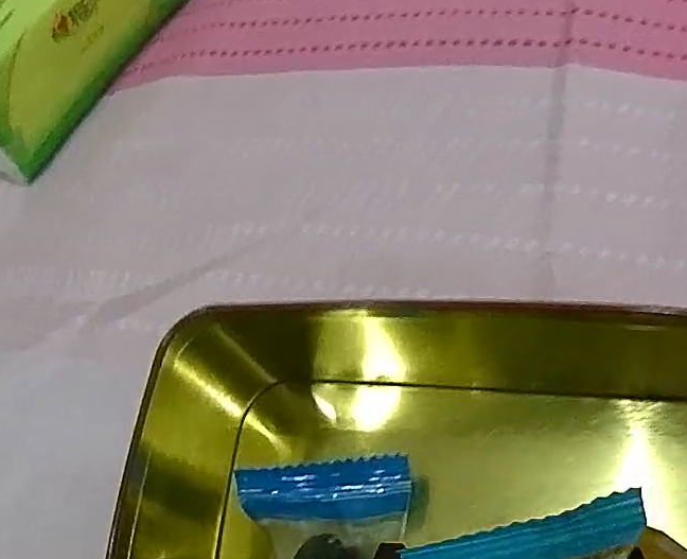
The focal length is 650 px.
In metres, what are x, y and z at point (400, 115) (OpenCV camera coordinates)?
(0.018, -0.058, 0.224)

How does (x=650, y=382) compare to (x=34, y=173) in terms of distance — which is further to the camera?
(x=34, y=173)

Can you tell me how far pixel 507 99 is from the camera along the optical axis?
8.42 inches

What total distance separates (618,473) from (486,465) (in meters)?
0.033

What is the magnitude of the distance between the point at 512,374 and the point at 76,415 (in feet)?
0.469

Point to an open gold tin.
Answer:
[139,513]

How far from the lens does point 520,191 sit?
19.2 centimetres

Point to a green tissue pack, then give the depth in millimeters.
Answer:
(54, 35), 261 millimeters

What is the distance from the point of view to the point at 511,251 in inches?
7.17

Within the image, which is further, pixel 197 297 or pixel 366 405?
pixel 197 297

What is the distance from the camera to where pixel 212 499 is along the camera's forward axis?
0.510 ft

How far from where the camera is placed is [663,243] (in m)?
0.169

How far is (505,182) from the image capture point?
7.70 inches

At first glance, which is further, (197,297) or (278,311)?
(197,297)

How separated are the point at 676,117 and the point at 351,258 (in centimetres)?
11.6

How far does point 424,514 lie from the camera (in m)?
0.150

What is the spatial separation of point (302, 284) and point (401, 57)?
0.101 metres

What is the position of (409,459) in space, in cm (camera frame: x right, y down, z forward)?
(1.6, 4.5, 15.8)

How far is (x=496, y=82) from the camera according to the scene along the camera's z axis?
220mm
